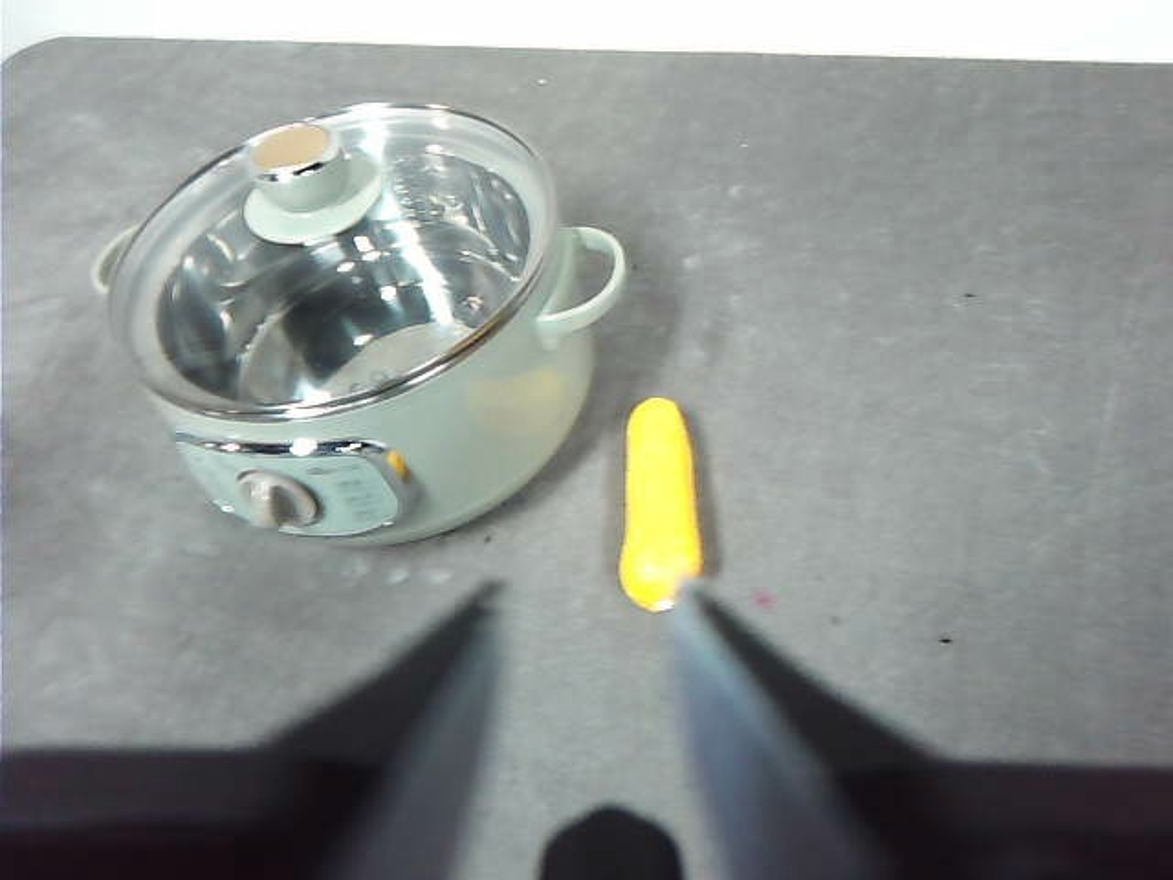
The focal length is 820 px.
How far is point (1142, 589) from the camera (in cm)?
41.1
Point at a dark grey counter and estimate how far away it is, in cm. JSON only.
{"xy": [955, 277], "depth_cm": 55.0}
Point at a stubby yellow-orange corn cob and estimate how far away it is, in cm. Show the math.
Pixel: (662, 499)
Endpoints: (624, 505), (701, 505)
Apparent size = 701 - 624 = 77 px
Real size ~ 4.2 cm
Distance from the camera = focal length * real size / apparent size = 820 * 4.2 / 77 = 44.7 cm
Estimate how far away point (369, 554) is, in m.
0.476
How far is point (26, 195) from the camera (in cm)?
74.1
